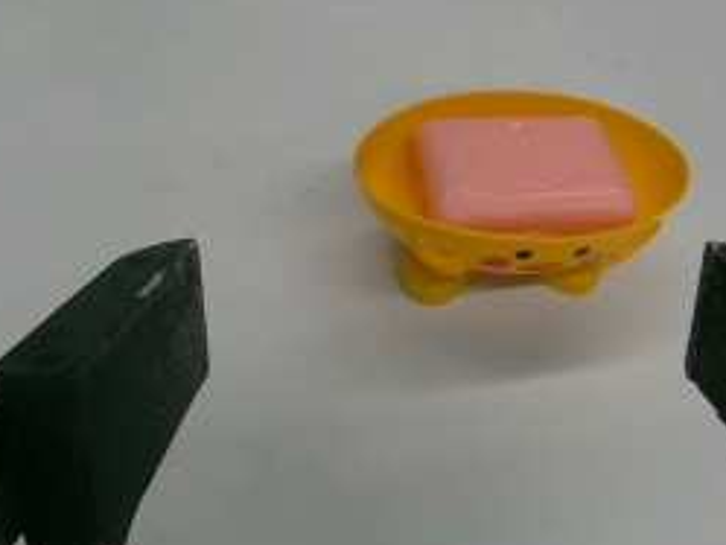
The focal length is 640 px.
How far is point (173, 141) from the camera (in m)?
0.296
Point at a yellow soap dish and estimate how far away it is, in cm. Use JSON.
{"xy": [435, 246], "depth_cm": 21.7}
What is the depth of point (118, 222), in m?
0.264
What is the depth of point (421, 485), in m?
0.214
